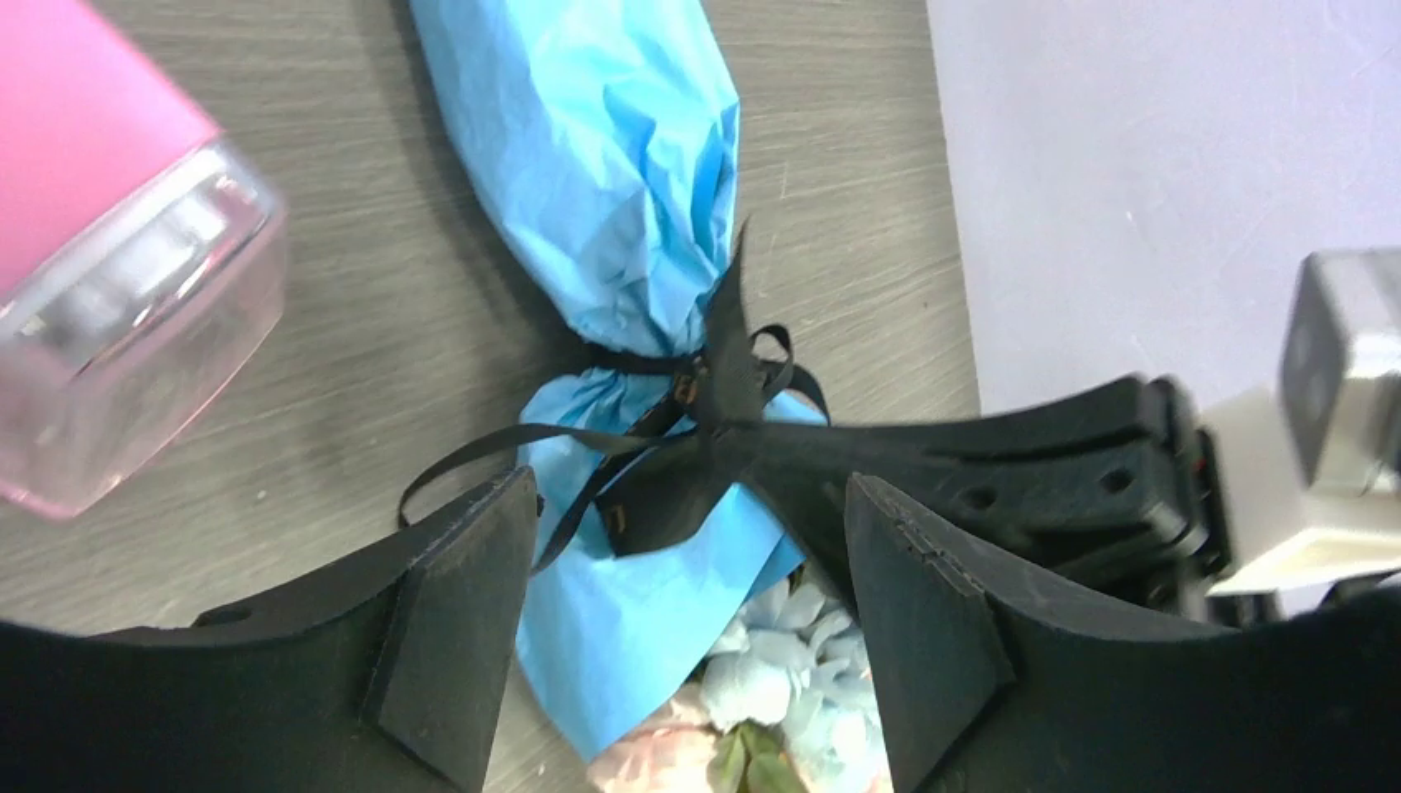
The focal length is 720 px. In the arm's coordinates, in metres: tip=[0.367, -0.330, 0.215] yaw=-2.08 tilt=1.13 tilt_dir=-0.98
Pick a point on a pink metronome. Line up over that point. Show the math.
Pink metronome: pixel (142, 218)
Going straight down, the gripper lands at: (355, 467)
Offset right in the image ≈ -0.093 m
Offset up in the image ≈ 0.035 m
Image right, in the arm's axes = (cos(yaw), sin(yaw)) = (cos(-2.08), sin(-2.08)) = (-0.487, -0.873)
Image up, in the arm's axes = (-sin(yaw), cos(yaw)) = (0.873, -0.487)
Move = offset right * image right + offset up * image up = -0.093 * (-0.487, -0.873) + 0.035 * (0.873, -0.487) = (0.076, 0.064) m
New position = tip + move = (0.367, -0.330) + (0.076, 0.064) = (0.443, -0.266) m
Distance to move = sqrt(0.076^2 + 0.064^2) = 0.099 m
Lined up before moving (within 0.02 m)? 0.099 >= 0.02, so no
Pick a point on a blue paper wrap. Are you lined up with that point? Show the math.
Blue paper wrap: pixel (580, 83)
Going straight down, the gripper lands at: (355, 467)
Offset right in the image ≈ 0.055 m
Offset up in the image ≈ 0.153 m
Image right, in the arm's axes = (cos(yaw), sin(yaw)) = (cos(-2.08), sin(-2.08)) = (-0.487, -0.873)
Image up, in the arm's axes = (-sin(yaw), cos(yaw)) = (0.873, -0.487)
Move = offset right * image right + offset up * image up = 0.055 * (-0.487, -0.873) + 0.153 * (0.873, -0.487) = (0.107, -0.123) m
New position = tip + move = (0.367, -0.330) + (0.107, -0.123) = (0.474, -0.453) m
Distance to move = sqrt(0.107^2 + (-0.123)^2) = 0.163 m
Lined up (within 0.02 m)? 0.163 >= 0.02, so no
